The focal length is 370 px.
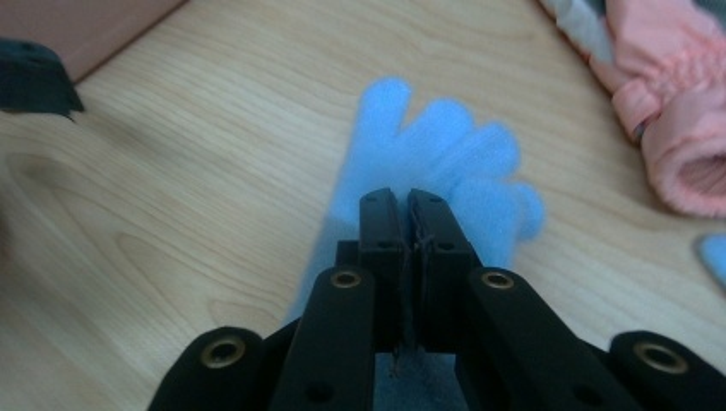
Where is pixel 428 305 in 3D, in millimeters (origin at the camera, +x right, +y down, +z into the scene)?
(14, 21, 78)

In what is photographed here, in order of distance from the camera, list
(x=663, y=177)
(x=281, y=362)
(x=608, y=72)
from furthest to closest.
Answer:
(x=608, y=72) > (x=663, y=177) > (x=281, y=362)

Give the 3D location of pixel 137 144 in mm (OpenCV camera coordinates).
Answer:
(-120, -32, 197)

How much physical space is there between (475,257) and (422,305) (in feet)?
0.050

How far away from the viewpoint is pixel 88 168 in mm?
191

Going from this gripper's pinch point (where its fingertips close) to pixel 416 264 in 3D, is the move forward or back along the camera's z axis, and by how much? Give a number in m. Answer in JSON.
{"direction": "back", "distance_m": 0.027}

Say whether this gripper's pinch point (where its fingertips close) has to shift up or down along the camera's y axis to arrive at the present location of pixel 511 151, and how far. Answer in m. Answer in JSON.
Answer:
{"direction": "up", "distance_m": 0.033}

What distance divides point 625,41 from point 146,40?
0.269m

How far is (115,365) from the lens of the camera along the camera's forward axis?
14.6 centimetres

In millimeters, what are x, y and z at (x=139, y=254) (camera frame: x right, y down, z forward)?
(-101, 22, 168)

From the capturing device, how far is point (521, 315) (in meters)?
0.060

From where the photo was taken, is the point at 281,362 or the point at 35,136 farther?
the point at 35,136

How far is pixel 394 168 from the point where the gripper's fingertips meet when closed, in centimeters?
7.2

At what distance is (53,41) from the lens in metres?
0.196

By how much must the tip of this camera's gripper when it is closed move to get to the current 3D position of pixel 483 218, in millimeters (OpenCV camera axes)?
(45, -1, 53)

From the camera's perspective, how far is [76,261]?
0.167 meters

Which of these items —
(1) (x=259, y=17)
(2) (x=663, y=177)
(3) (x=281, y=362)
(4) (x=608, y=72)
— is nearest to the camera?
(3) (x=281, y=362)

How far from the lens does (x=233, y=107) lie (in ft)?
0.680

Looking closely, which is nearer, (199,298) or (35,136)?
(199,298)

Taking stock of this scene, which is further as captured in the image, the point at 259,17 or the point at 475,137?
the point at 259,17

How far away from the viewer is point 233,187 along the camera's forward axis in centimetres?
18.3

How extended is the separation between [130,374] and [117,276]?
4.3 cm

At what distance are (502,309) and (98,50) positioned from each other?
26.1 cm

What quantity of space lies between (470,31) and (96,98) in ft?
0.741

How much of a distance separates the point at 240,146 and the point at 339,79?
6.8 cm

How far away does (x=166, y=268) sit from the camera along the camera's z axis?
16.4 cm

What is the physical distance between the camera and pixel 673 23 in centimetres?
16.4
